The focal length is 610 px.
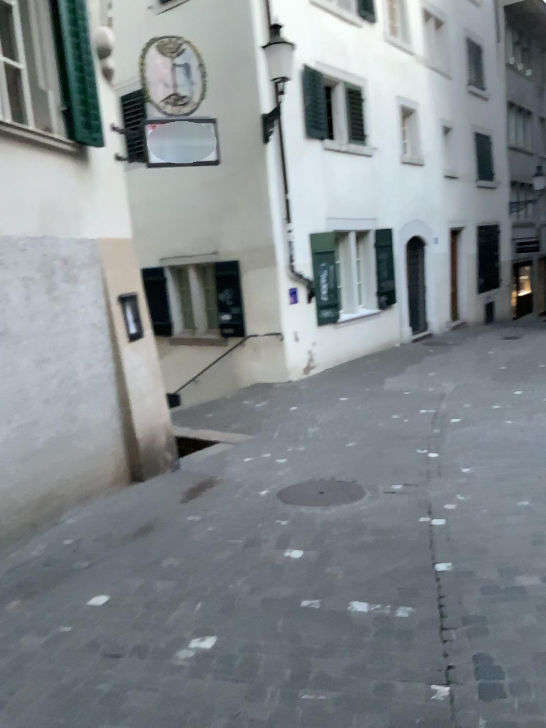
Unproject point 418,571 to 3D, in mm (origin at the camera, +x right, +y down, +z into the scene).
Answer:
(793, 1169, 3318)

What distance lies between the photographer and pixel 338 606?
295cm

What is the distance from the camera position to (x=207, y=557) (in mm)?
3607

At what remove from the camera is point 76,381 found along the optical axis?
484cm

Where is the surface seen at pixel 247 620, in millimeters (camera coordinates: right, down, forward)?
(-112, 1217, 2822)

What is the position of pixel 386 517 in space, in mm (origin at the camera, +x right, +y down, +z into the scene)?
(789, 1108, 4199)

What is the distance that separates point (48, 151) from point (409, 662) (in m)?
4.11

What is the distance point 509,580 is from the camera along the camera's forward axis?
3.14 meters

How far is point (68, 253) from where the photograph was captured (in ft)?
15.8

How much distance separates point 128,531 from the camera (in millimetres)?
4109

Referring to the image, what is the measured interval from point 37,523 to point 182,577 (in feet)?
4.62

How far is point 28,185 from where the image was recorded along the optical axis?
14.0 feet

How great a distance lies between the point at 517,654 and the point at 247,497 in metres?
2.61

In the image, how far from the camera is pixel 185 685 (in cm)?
232

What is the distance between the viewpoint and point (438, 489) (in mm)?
4723

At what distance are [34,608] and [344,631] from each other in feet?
4.99
